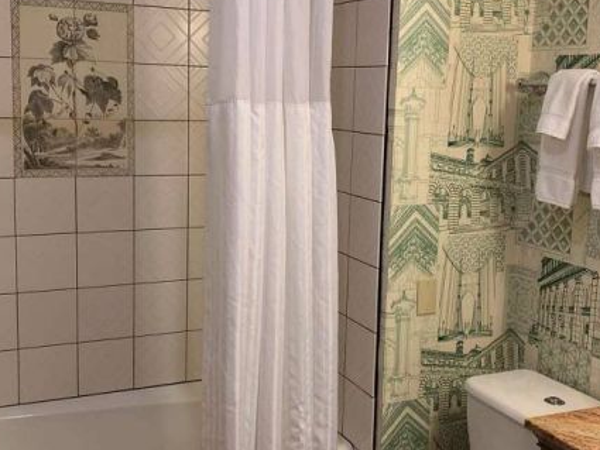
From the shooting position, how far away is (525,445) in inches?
82.3

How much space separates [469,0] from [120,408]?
1.78m

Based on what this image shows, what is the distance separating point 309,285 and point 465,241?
50 cm

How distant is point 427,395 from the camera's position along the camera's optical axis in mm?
2375

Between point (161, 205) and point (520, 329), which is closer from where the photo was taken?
point (520, 329)

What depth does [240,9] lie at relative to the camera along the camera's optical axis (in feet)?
6.72

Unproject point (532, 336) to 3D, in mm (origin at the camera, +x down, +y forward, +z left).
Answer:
(331, 2422, -693)

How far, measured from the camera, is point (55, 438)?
281 cm

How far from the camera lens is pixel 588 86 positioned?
6.73 feet

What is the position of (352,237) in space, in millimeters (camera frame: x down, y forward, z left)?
(37, 2403, -154)

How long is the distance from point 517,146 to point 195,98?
45.3 inches

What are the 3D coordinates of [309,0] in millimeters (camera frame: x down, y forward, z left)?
(-592, 2157, -27)

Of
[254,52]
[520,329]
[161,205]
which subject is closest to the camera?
[254,52]

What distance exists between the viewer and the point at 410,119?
2.22 m

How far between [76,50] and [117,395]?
1.21 m

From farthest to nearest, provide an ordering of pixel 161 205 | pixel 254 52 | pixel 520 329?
pixel 161 205 > pixel 520 329 > pixel 254 52

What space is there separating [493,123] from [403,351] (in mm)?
708

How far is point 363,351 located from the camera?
2.38 metres

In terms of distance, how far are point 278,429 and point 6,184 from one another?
1.22 meters

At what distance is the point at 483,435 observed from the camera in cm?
224

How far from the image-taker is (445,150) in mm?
2292

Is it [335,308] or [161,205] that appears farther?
[161,205]

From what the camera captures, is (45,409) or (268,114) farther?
(45,409)
